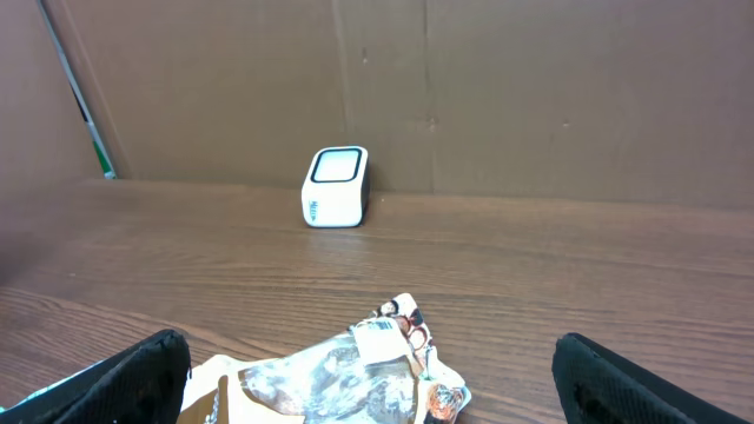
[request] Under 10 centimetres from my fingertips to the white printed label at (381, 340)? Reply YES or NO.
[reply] NO
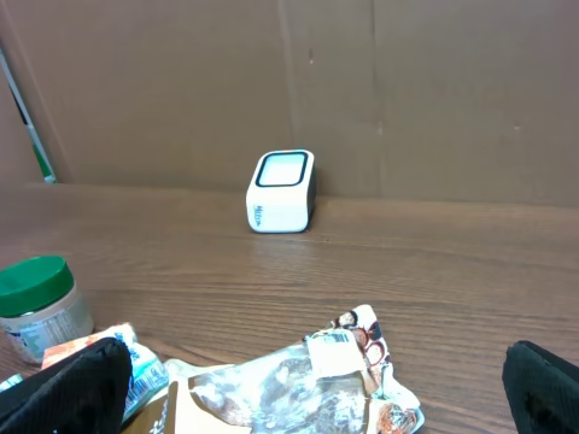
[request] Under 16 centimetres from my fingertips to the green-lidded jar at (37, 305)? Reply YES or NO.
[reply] NO
